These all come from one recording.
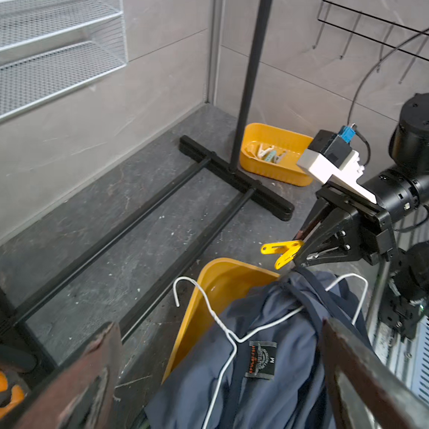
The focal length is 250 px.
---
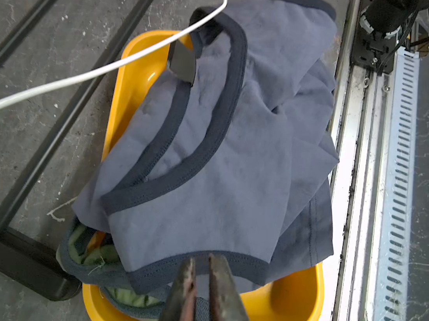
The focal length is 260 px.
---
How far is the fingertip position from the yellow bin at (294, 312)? ~245 mm
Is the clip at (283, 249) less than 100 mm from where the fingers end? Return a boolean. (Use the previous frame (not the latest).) false
